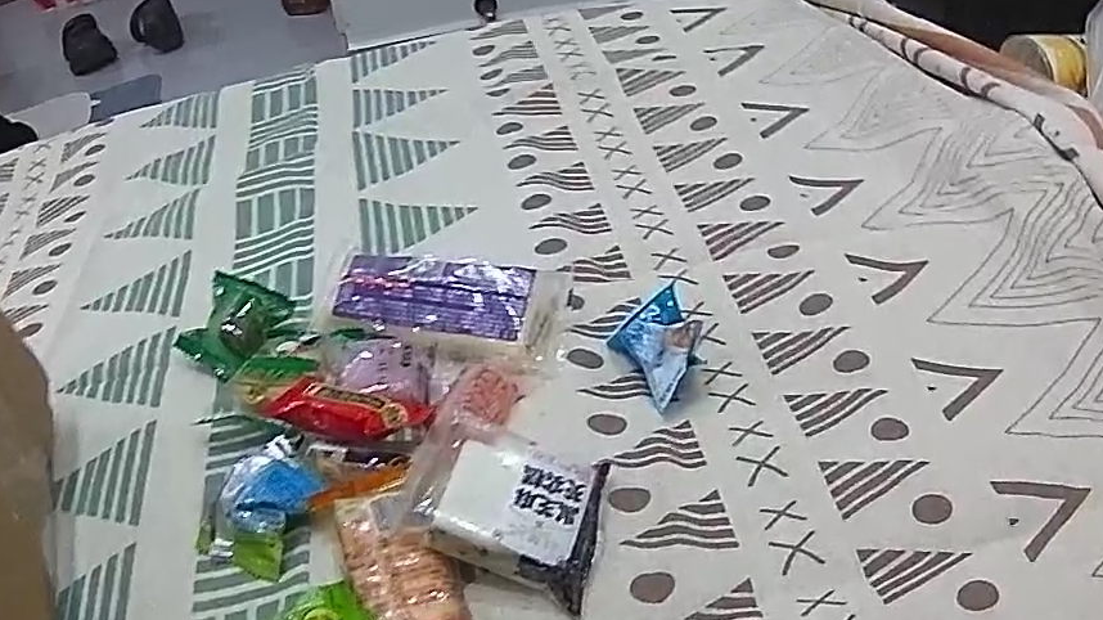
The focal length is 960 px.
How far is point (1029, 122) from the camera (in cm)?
44.7
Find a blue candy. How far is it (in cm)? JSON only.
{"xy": [660, 340], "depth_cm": 42.0}
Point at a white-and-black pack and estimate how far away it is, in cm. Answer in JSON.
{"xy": [517, 520], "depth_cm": 35.9}
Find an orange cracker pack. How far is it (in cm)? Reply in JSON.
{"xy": [409, 603], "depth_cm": 35.3}
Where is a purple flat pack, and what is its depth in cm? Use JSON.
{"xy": [440, 293], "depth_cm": 47.4}
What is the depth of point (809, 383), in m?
0.413
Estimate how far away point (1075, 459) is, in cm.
33.6
